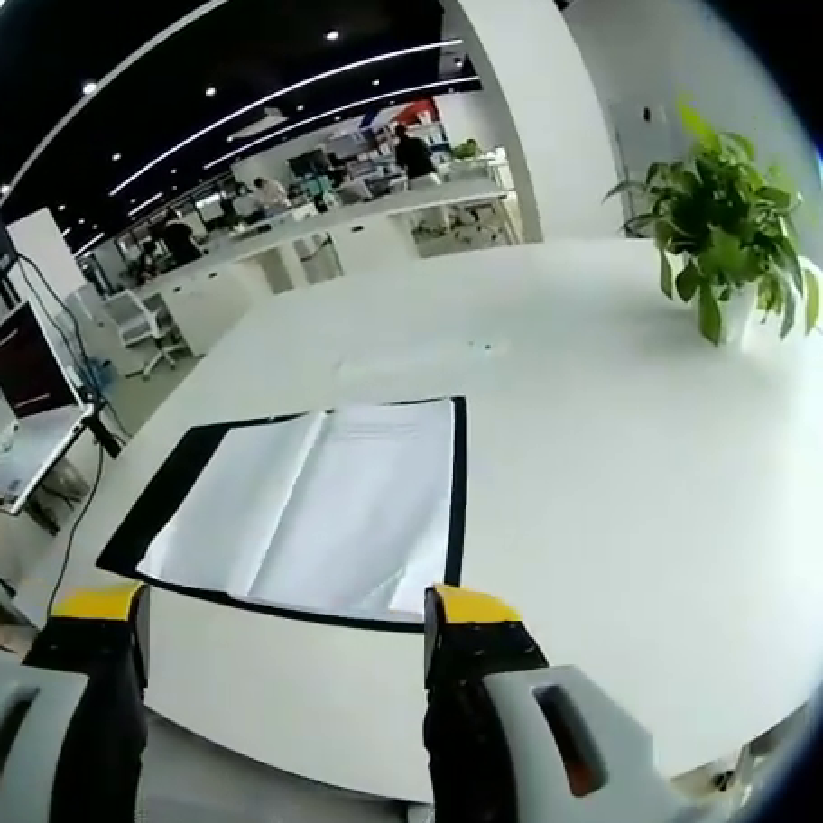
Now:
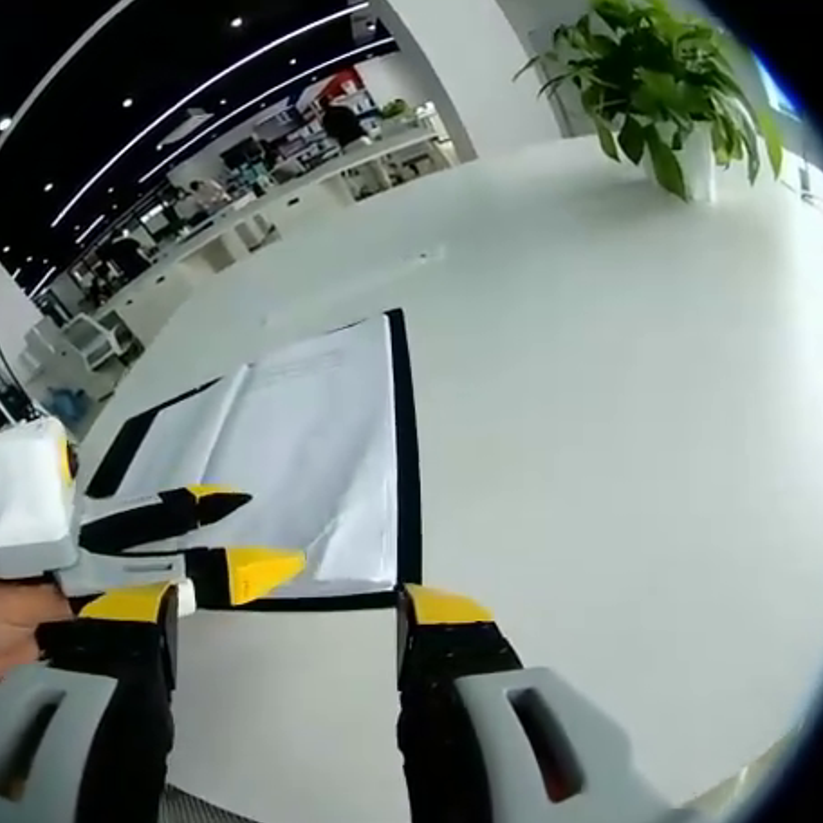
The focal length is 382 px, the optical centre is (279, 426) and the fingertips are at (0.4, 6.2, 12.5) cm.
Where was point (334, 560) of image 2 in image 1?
[401, 598]
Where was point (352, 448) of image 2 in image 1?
[418, 514]
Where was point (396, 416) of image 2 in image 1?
[452, 495]
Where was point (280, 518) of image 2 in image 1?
[357, 560]
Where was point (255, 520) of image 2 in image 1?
[334, 557]
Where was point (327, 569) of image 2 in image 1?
[396, 603]
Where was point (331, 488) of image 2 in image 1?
[400, 543]
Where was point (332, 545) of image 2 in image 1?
[400, 587]
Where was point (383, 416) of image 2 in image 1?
[442, 493]
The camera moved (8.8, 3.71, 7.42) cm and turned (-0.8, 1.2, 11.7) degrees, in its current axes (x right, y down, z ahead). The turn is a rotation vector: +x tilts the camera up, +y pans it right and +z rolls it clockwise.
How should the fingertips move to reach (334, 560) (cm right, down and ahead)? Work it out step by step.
Same point in image 1: (401, 598)
Lens distortion: too large to triangulate
Estimated depth ≈ 21.5 cm
Right of the camera ≈ 3.3 cm
Down from the camera ≈ 7.9 cm
From the fingertips = (right, down, depth) - fingertips = (3.3, 7.9, 21.5) - (0.4, 6.2, 12.5) = (2.9, 1.7, 9.0) cm
Between the fingers? no
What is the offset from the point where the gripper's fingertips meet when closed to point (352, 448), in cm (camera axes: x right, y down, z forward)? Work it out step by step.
Same point in image 1: (418, 514)
Lens distortion: too large to triangulate
Estimated depth ≈ 27.9 cm
Right of the camera = (x - centre x) * depth / focal length = (352 - 279) * 27.9 / 382 = 5.3 cm
Down from the camera = (y - centre y) * depth / focal length = (448 - 426) * 27.9 / 382 = 1.6 cm
From the fingertips = (right, down, depth) - fingertips = (5.3, 1.6, 27.9) - (0.4, 6.2, 12.5) = (4.9, -4.6, 15.4) cm
Between the fingers? no
